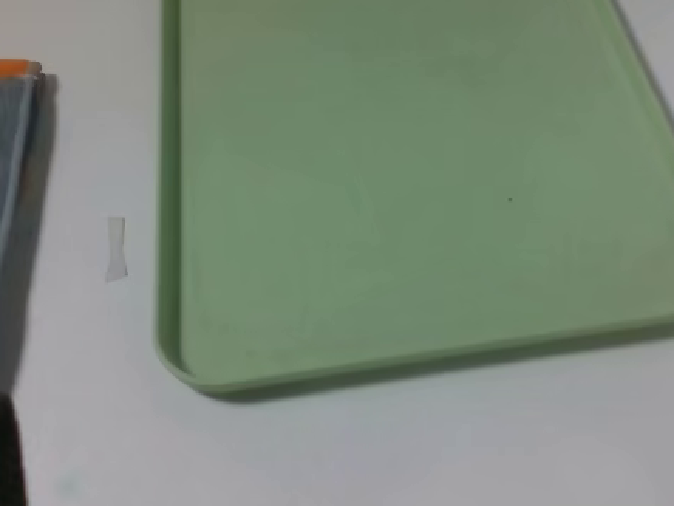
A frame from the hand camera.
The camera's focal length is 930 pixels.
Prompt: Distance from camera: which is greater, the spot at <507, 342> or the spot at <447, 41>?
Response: spot at <447, 41>

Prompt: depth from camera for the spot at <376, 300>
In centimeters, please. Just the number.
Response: 43.5

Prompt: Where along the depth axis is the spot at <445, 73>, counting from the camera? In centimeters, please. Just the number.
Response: 51.8

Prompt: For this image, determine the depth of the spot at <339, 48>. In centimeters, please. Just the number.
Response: 54.1

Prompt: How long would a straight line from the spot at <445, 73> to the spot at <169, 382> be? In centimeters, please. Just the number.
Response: 22.9

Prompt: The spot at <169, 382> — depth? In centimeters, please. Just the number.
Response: 42.5

